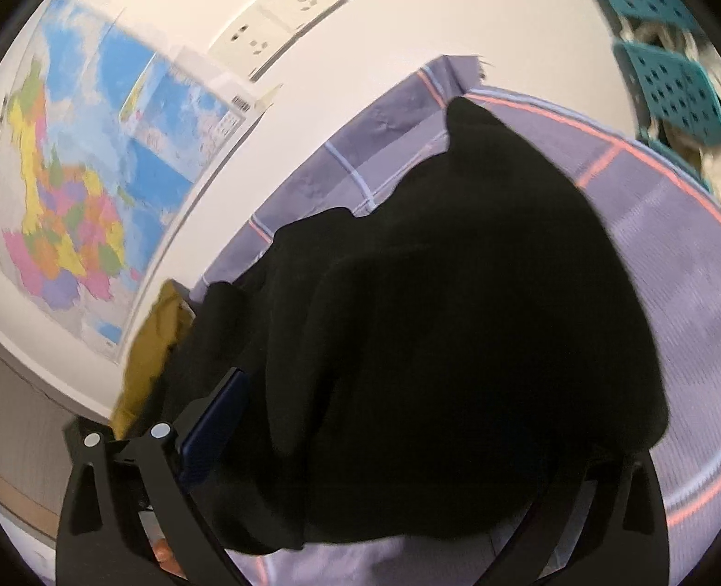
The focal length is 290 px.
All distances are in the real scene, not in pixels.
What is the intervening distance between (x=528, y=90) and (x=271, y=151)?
1.278 ft

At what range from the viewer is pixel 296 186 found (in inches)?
14.30

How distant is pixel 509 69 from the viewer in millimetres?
266

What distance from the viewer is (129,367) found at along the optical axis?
1.201 feet

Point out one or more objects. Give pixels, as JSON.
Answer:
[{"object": "purple checked bedsheet", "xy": [661, 233]}, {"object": "black garment", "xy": [453, 316]}, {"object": "map", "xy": [83, 177]}]

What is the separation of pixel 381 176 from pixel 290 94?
172 millimetres

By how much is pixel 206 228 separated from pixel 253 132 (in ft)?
0.569

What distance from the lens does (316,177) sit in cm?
35.6

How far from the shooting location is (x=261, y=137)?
31.9 centimetres

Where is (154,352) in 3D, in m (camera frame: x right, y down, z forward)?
(-0.321, 0.092, 0.353)

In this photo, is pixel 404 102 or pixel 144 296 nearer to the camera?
pixel 404 102

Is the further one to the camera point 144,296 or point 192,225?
point 144,296

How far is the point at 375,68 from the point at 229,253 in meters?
0.350

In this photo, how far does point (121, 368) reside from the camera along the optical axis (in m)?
0.671

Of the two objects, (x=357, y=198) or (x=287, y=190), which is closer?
(x=357, y=198)

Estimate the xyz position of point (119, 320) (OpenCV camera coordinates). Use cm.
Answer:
(-59.6, 6.7, 52.0)

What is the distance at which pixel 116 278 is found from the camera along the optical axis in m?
0.434

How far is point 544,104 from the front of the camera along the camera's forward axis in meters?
0.145
